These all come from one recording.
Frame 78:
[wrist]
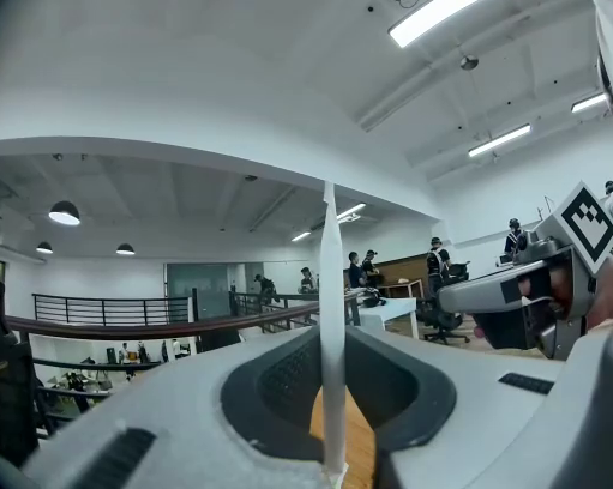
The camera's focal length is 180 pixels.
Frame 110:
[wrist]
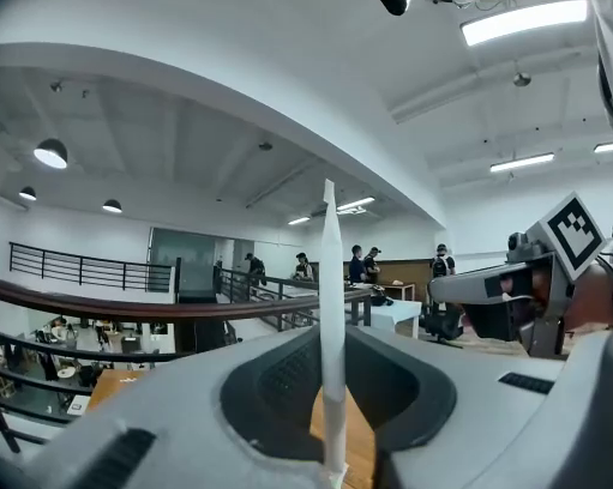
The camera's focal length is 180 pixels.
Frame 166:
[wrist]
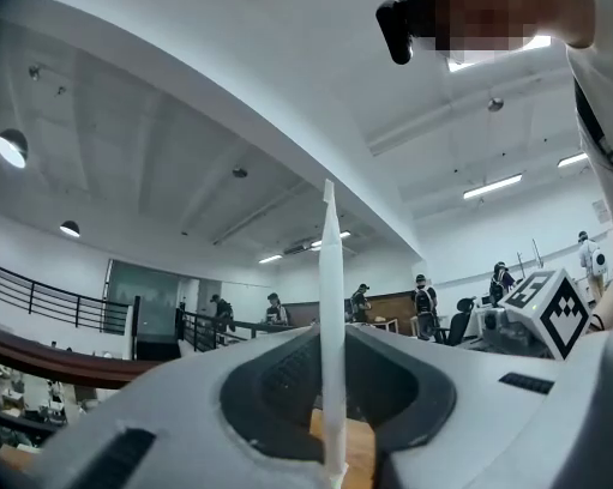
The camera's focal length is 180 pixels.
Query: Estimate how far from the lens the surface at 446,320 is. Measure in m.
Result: 3.76
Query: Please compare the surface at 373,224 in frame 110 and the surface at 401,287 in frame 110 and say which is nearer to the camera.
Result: surface at 401,287 in frame 110
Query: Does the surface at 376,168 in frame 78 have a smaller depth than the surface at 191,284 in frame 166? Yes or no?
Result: yes
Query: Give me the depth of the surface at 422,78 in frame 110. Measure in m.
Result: 1.72
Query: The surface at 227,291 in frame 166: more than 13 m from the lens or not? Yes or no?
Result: no
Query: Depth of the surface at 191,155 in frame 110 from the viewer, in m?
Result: 4.10
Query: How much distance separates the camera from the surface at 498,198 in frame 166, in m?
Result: 3.21
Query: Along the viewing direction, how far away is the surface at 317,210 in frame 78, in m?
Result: 6.59
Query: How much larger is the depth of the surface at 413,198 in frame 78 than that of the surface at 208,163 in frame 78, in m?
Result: 1.86
